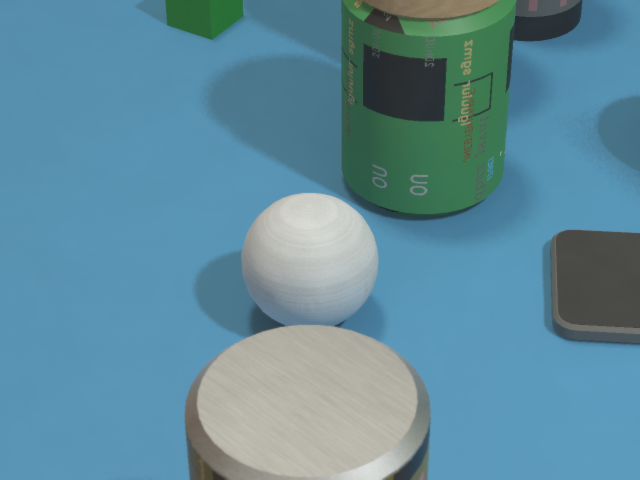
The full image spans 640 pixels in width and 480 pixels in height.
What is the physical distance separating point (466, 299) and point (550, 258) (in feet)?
0.150

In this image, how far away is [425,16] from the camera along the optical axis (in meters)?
0.662

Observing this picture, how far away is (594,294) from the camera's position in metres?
0.671

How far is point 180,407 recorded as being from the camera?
24.87 inches

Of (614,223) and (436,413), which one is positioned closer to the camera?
(436,413)

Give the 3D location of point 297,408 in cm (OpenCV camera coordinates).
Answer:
(-0.7, 5.0, 47.2)

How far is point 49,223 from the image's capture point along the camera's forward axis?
2.390 feet

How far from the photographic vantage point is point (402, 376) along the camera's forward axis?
0.483m

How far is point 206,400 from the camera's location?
47.6cm

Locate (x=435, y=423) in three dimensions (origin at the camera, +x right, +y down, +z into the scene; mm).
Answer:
(45, 72, 623)

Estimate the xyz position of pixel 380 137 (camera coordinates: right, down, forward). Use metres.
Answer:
(0.027, -0.045, 0.703)

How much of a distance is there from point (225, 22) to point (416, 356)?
0.281 meters

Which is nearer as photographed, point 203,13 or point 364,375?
point 364,375

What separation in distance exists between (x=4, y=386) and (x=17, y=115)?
0.201 meters

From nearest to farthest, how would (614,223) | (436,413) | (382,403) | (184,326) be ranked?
1. (382,403)
2. (436,413)
3. (184,326)
4. (614,223)

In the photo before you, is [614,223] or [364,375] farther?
[614,223]

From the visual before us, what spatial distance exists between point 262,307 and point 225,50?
0.778 ft

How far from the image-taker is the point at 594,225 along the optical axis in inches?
28.46

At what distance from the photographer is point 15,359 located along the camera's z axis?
655mm

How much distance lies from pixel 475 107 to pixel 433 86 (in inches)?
0.97

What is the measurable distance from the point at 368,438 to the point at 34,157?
0.357 m

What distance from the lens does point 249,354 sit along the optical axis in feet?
1.613

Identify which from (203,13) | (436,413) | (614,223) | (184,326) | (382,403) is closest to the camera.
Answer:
(382,403)
